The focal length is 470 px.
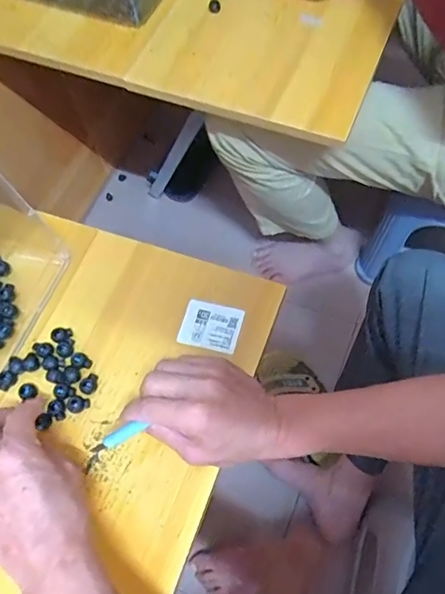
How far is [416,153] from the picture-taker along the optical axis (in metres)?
0.639

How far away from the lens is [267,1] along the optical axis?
0.686 metres

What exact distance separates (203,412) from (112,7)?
1.913 feet

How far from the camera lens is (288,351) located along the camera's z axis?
40.37 inches

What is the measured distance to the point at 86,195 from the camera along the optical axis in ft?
3.875

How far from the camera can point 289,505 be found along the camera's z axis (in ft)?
2.552

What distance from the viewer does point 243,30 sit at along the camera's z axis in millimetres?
683

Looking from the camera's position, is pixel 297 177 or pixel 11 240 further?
pixel 297 177

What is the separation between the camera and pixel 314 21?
26.46 inches

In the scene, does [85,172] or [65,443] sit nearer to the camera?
[65,443]

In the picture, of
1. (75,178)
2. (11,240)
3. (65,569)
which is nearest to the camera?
(65,569)

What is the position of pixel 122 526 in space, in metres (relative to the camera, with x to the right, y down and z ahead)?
(-0.082, 0.201, 0.401)

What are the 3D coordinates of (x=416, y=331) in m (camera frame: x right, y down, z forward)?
(0.258, 0.048, 0.587)

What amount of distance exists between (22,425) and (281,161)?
0.509 meters

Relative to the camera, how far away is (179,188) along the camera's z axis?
1159mm

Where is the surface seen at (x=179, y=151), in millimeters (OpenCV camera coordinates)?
(-81, -300, 1058)

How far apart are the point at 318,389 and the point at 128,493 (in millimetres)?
529

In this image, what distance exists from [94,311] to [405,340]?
1.260 feet

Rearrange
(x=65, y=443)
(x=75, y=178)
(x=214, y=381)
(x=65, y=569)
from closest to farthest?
(x=65, y=569) → (x=214, y=381) → (x=65, y=443) → (x=75, y=178)

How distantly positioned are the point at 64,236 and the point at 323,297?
2.021 feet

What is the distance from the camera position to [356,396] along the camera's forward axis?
40.4cm

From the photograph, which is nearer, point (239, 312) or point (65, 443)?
point (65, 443)

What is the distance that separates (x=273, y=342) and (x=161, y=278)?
55.6 centimetres
